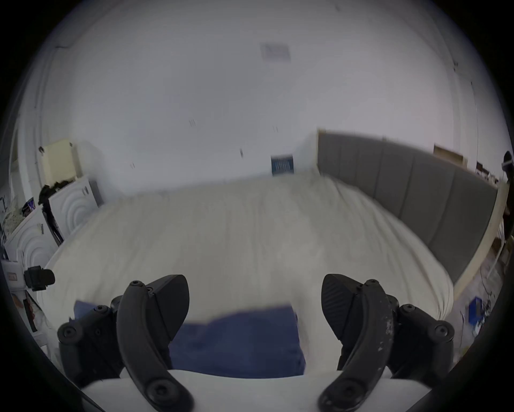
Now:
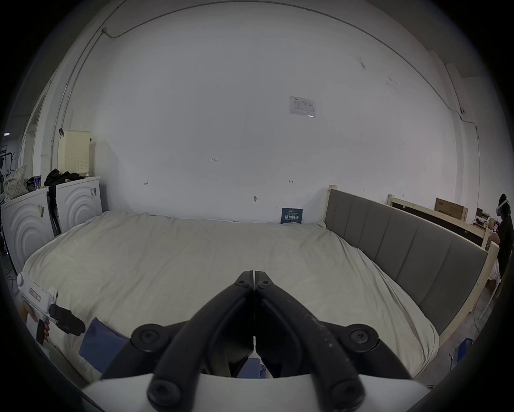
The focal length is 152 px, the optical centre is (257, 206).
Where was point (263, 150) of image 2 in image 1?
[241, 103]
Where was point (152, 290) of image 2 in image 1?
[145, 261]
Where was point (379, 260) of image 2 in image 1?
[378, 198]
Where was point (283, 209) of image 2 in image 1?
[272, 158]
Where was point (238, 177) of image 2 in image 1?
[220, 135]
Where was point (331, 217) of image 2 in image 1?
[323, 160]
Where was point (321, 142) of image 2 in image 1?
[302, 85]
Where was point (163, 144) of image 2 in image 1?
[139, 123]
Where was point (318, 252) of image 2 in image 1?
[312, 195]
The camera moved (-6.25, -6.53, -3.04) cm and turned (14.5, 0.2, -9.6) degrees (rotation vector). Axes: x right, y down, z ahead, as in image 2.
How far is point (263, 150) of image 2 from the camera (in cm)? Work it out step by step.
Match in image 1: (241, 103)
Lens distortion: too large to triangulate
Estimated depth ≈ 109.9 cm
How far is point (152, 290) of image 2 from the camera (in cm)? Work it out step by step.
Match in image 1: (145, 261)
Lens distortion: too large to triangulate
Estimated depth ≈ 38.3 cm
